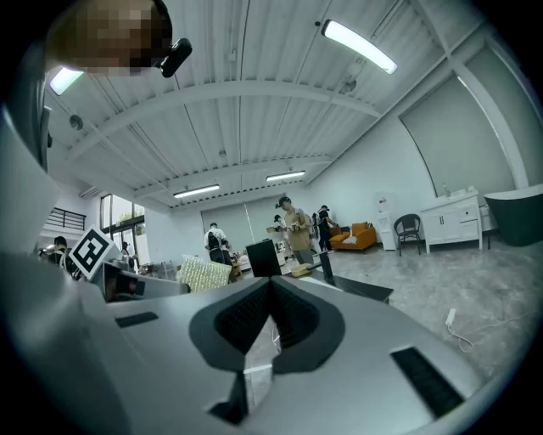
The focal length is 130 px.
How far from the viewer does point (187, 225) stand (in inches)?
167.40

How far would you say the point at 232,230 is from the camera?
15.064 ft

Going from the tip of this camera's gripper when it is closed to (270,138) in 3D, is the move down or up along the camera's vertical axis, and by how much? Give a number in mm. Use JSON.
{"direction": "up", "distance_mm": 1655}

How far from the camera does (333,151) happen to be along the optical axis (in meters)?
3.559

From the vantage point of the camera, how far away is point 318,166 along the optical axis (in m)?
4.317

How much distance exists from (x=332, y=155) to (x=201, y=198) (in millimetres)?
4760

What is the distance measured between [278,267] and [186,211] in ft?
14.206

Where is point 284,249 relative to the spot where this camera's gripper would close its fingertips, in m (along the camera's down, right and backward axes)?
(1.285, 0.513, -4.687)

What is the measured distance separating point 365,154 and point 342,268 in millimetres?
2901

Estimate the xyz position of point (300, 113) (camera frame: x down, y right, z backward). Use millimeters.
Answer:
(-1833, 532, -1940)

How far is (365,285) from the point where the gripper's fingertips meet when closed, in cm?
70.6

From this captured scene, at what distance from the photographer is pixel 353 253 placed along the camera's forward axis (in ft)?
9.955

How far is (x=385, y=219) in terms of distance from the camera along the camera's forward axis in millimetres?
2306

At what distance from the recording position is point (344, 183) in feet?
11.801

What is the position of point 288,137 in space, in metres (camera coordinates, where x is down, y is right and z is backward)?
(-1.697, 0.365, -2.552)

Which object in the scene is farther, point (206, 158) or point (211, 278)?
point (206, 158)

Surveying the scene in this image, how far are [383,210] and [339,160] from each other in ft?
6.691

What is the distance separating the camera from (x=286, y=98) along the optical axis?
1.559m

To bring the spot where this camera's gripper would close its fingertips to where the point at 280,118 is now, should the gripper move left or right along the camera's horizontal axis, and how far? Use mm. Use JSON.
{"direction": "right", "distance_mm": 167}

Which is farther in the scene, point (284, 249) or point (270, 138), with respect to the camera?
point (284, 249)

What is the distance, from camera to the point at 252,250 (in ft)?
5.387

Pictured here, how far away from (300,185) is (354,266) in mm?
3868

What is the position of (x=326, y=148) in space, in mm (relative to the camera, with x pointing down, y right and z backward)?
(-1927, 1594, -3319)

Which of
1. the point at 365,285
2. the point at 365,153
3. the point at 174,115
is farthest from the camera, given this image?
the point at 365,153

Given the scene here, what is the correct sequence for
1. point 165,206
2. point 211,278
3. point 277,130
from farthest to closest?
point 165,206 → point 277,130 → point 211,278

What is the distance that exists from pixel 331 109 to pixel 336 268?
3306mm

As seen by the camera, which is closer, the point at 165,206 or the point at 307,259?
the point at 307,259
